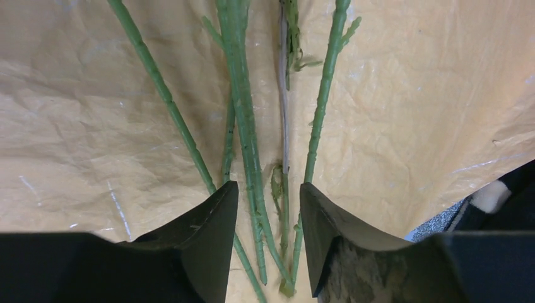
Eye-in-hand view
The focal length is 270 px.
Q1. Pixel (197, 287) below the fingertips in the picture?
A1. Yes.

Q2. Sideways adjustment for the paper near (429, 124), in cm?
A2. Right by 12.3 centimetres.

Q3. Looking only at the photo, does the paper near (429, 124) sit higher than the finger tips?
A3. Yes.

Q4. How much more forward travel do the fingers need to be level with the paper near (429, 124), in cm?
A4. 6.9 centimetres.

